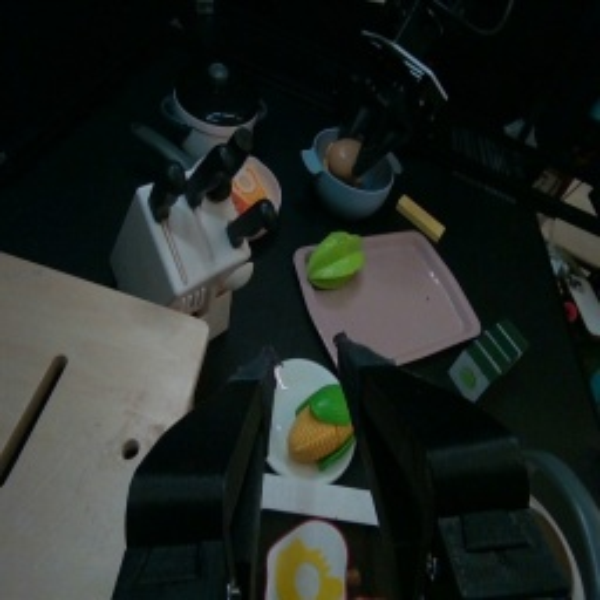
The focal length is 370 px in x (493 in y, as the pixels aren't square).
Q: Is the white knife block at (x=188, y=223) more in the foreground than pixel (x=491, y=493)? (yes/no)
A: no
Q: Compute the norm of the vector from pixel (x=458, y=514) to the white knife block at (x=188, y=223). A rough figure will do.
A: 254 mm
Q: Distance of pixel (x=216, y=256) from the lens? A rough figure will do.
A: 289 mm
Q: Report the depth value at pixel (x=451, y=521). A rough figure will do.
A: 71 mm
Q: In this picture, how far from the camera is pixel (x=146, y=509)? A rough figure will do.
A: 69 mm
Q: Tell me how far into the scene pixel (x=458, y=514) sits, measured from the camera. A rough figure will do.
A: 71 mm
